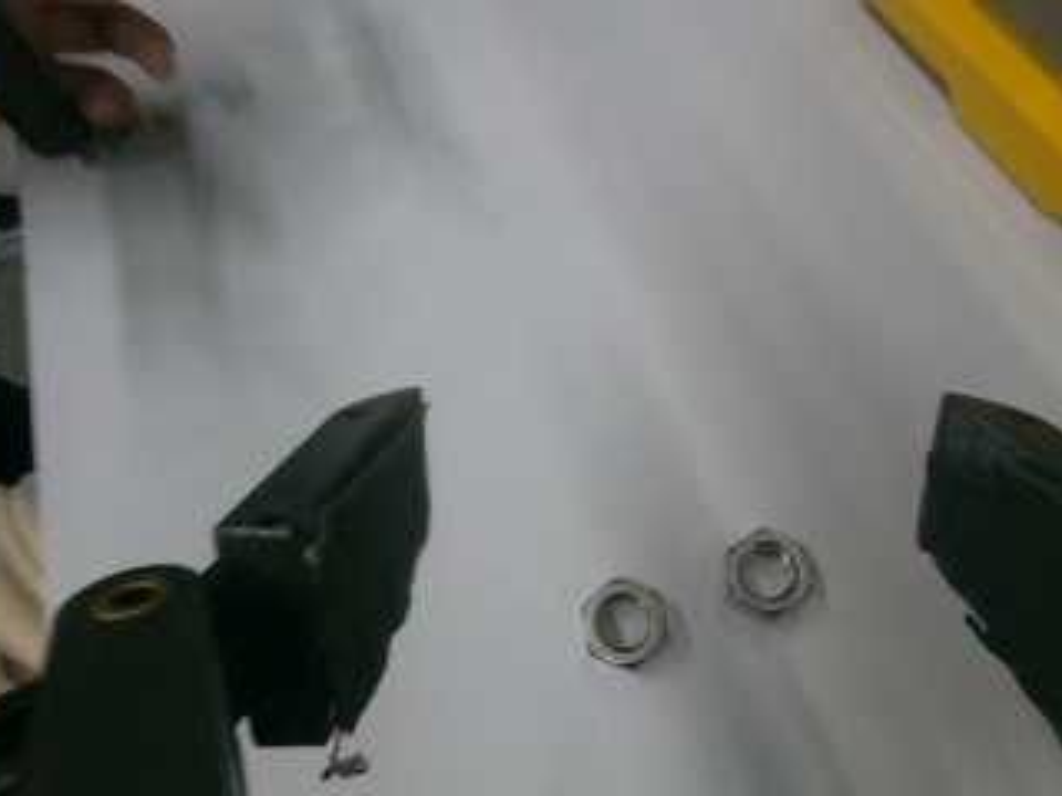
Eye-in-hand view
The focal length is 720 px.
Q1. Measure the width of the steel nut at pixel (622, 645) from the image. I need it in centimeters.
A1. 2.2 centimeters.

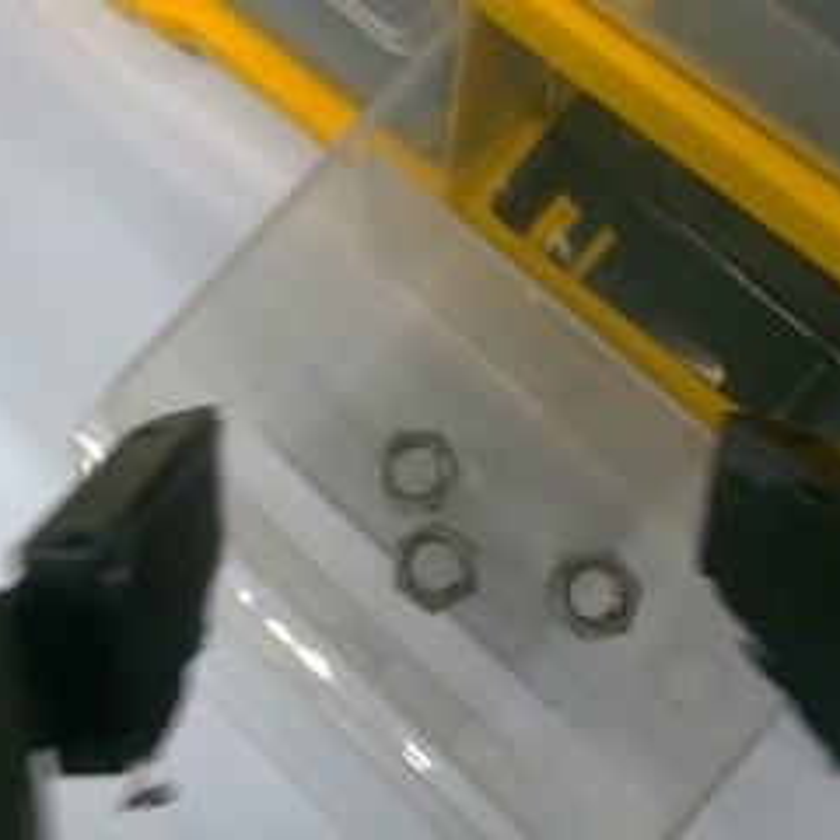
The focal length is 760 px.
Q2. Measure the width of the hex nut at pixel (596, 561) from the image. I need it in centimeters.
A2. 2.4 centimeters.

